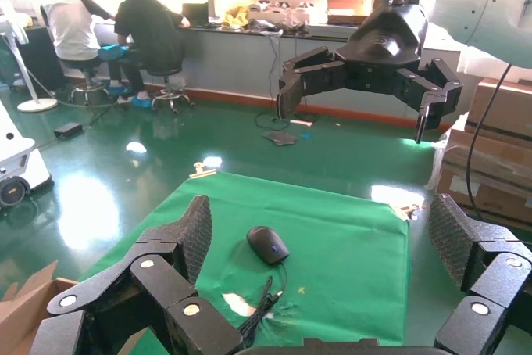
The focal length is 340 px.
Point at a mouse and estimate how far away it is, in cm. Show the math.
Pixel: (266, 242)
Opposite edges: (256, 253), (278, 236)
Span in pixels = sqrt((278 - 256)**2 + (253 - 236)**2) = 28 px
True span ~ 5.7 cm
Distance from the camera = focal length * true span / span in pixels = 340 * 5.7 / 28 = 69.2 cm
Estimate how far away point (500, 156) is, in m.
1.626
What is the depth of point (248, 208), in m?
0.841
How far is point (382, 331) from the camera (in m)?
0.571
